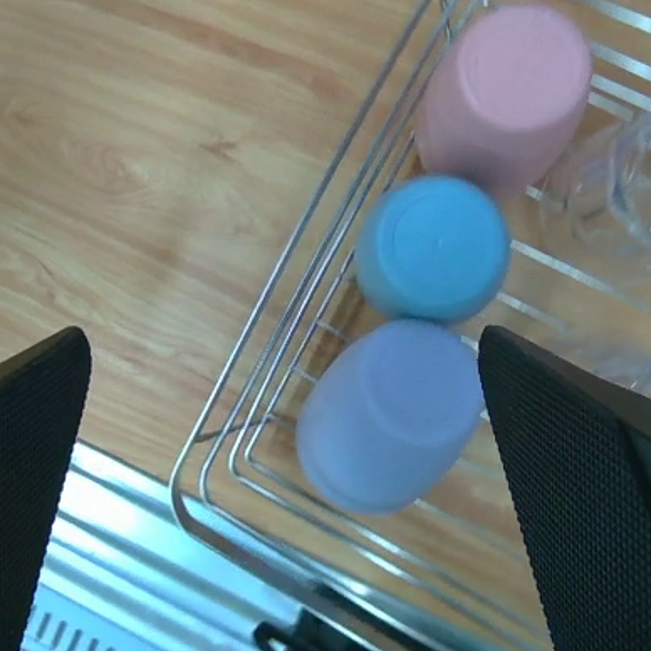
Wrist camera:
How far forward is the pink cup at (504,103), measured from the fingertips along where the gripper points? Answer in a sentence.
Depth-wise, along the approach, the pink cup at (504,103) lies in front of the fingers by 0.128 m.
Which way must you shift to be aligned with the blue cup at (433,245): left or right? Answer in a sentence.
To line up with the blue cup at (433,245), the gripper must shift right.
from the fingertips, is the dish rack at (437,572) under 0.1 m away
No
What is the lateral distance, with direction, from the gripper tips to the pink cup at (504,103)? Answer in a sentence.
I need to move sideways to line up with the pink cup at (504,103), and the move is 0.085 m to the right.
Is the blue cup at (433,245) beyond where the jaws end up after a 0.2 m advance along their pointing direction?
No
